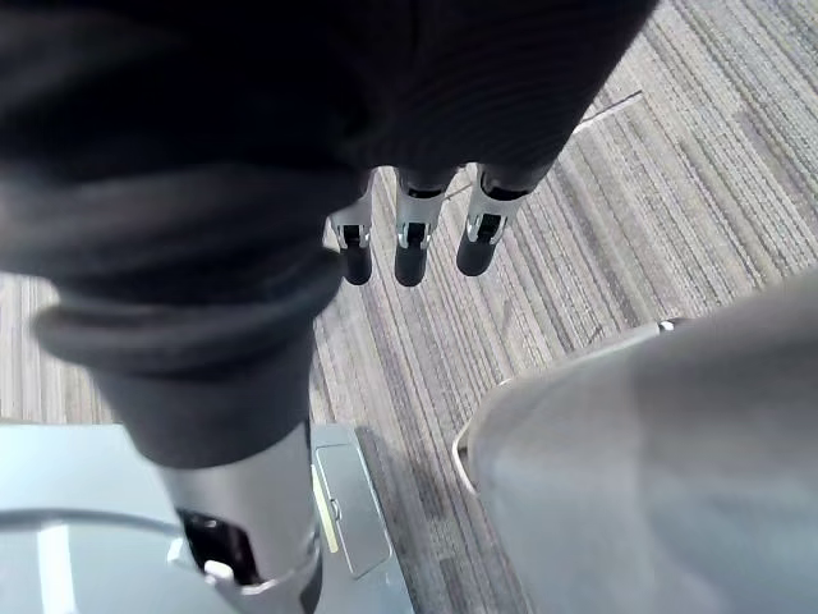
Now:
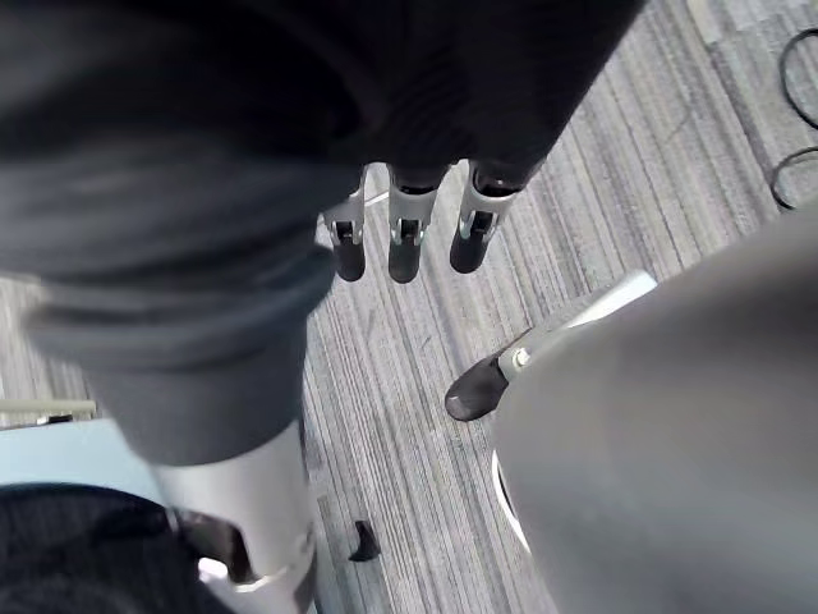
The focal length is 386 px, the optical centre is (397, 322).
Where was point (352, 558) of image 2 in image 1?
out of view
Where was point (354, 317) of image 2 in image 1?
[476, 319]
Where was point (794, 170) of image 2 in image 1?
out of view
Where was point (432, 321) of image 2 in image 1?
[593, 314]
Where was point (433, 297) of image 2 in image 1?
[591, 282]
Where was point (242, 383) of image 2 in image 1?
on the gripper
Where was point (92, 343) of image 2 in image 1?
on the gripper
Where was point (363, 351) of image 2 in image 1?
[491, 361]
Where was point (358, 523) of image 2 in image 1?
out of view
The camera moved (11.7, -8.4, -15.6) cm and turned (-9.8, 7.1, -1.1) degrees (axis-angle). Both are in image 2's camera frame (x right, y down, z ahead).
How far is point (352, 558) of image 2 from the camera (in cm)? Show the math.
Same point in image 1: out of view, so can't triangulate
Depth by eye: about 64.9 cm
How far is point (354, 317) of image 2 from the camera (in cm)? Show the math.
Same point in image 1: (476, 319)
Lens distortion: small
With the camera's turn undone = (476, 319) rotated by (9.8, -7.1, 1.1) degrees = (429, 254)
Shift in x = 429 - 354 = 75 px
Pixels from centre = 429 - 397 = 32 px
Depth = (focal length * move right - pixels from centre * move ahead) / shift = (386 * 11.7 - 32 * (-15.6)) / 75 = (4516.2 - (-499.2)) / 75 = 5015.4 / 75 = 66.9 cm
